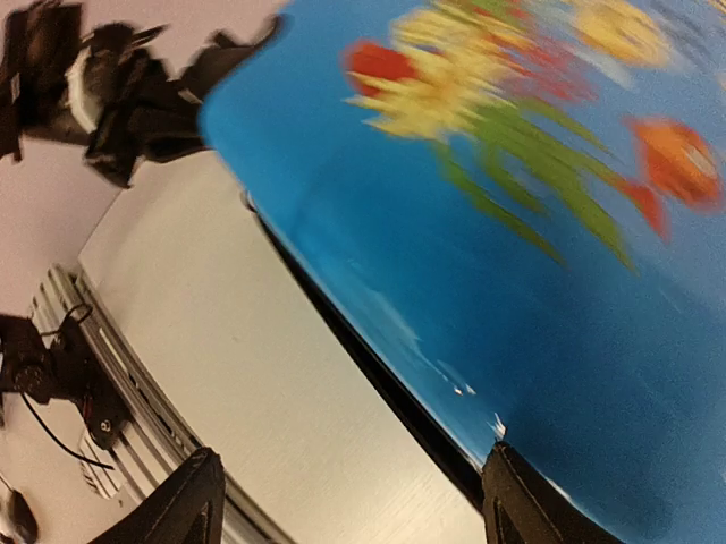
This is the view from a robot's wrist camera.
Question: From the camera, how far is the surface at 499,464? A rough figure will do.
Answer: ~0.08 meters

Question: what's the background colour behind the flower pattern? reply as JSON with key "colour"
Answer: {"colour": "blue"}

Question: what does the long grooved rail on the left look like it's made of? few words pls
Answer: metal, probably aluminium

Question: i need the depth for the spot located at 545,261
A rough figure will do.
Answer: ~0.11 meters

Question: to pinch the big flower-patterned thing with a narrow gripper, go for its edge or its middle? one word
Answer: edge

